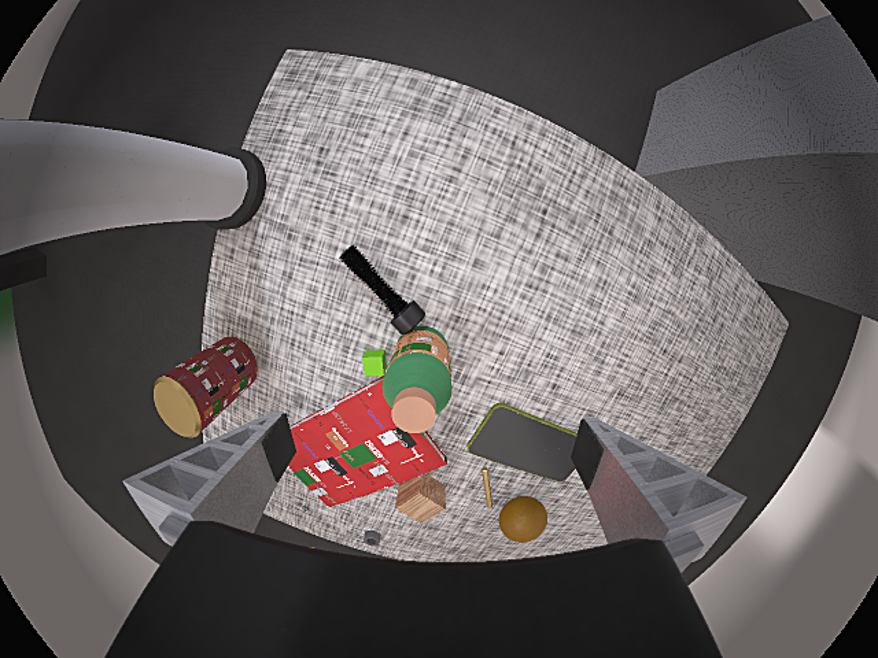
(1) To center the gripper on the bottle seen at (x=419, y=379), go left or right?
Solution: Left.
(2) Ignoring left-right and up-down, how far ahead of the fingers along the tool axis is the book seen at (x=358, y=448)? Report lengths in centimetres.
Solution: About 19.6 cm.
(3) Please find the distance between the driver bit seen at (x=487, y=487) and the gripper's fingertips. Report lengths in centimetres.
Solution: About 32.2 cm.
